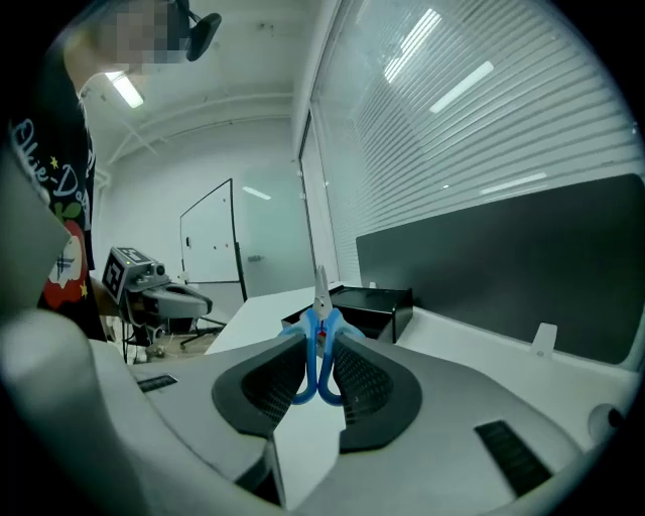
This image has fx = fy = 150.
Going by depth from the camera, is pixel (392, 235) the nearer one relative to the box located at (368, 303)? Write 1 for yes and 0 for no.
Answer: 0
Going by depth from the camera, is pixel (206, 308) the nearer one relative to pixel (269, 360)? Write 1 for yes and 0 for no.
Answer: 0
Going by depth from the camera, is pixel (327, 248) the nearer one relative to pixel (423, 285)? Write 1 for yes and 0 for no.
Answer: 0
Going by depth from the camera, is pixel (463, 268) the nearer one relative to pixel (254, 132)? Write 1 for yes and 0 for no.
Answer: 1
